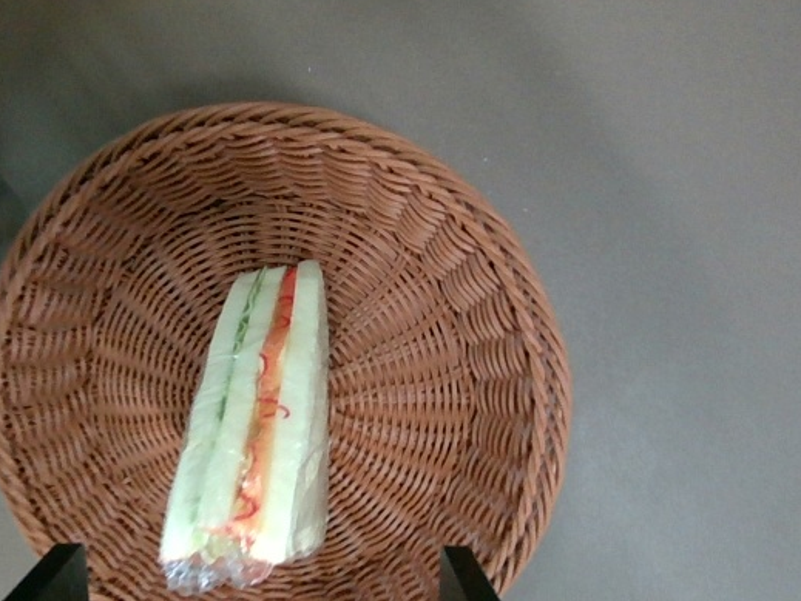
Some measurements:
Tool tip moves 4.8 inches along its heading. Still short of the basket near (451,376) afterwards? yes
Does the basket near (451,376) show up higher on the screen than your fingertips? Yes.
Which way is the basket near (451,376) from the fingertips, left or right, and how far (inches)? Looks like 3.4 inches right.
